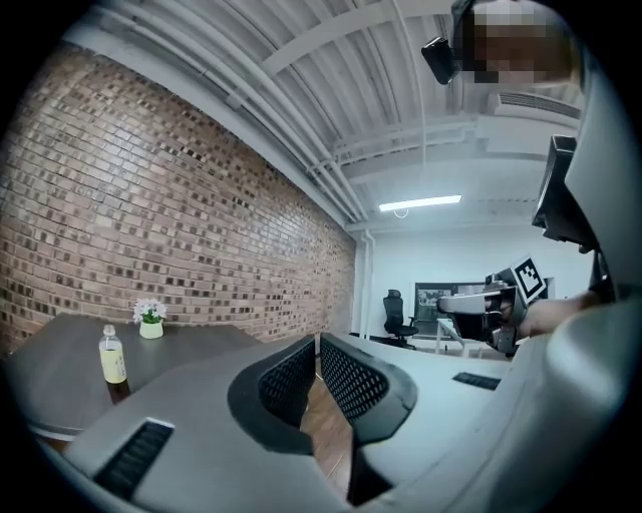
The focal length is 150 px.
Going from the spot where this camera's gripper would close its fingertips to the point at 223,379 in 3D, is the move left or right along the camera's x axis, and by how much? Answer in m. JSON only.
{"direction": "left", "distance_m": 0.365}

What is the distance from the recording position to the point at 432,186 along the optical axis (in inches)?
83.95

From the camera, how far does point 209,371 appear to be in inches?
16.67

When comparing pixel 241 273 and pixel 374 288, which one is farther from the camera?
pixel 374 288

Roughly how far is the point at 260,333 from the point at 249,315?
0.778ft

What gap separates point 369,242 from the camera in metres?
3.372

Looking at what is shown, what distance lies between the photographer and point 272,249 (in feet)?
4.873

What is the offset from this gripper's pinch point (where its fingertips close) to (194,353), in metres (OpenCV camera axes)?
(-0.594, 0.402, 0.397)

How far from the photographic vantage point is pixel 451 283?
252.9 cm

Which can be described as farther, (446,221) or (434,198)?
(446,221)

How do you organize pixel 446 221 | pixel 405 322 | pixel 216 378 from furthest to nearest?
1. pixel 405 322
2. pixel 446 221
3. pixel 216 378

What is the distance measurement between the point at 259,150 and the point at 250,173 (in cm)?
30.3

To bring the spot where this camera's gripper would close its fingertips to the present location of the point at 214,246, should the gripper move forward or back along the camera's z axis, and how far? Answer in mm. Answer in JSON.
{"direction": "forward", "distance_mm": 878}

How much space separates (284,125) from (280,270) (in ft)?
4.655

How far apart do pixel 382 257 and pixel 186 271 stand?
338.9cm

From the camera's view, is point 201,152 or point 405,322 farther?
point 405,322

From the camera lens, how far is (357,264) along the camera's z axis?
368.5cm

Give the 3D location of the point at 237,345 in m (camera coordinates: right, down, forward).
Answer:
(-0.477, 0.517, 0.731)

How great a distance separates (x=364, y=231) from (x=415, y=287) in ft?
5.300

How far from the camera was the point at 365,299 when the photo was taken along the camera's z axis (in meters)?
3.176

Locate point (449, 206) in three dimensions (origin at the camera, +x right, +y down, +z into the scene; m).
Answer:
(2.366, -0.891, 2.200)

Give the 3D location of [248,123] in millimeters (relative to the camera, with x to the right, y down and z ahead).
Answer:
(-717, -1318, 1138)

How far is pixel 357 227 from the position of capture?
9.989ft

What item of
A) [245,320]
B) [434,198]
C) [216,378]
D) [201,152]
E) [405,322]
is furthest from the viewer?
[405,322]

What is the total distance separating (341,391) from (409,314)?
3518 millimetres

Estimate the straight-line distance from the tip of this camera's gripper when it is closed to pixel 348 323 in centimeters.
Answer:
355.2

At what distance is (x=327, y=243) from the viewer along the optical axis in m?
2.492
